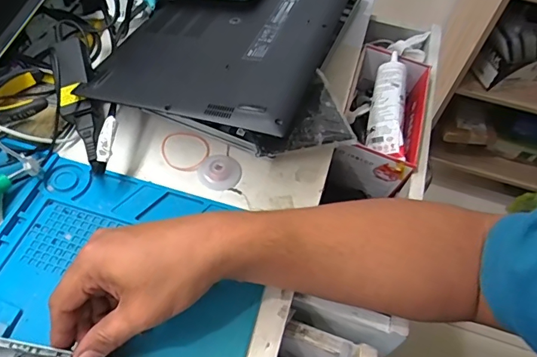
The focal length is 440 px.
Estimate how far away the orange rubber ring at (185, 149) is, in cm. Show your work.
Edge pixels: (160, 151), (210, 151)
True span ≈ 5.5 cm
Span in the image = 210 - 160 = 50 px
Distance from the camera = focal length · true span / span in the image = 440 · 5.5 / 50 = 48.4 cm
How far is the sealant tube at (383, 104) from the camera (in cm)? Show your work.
Edge pixels: (393, 51), (383, 154)
True span ≈ 12.9 cm
Span in the image = √((393 - 383)² + (154 - 51)²) = 103 px
Distance from the camera = focal length · true span / span in the image = 440 · 12.9 / 103 = 55.1 cm
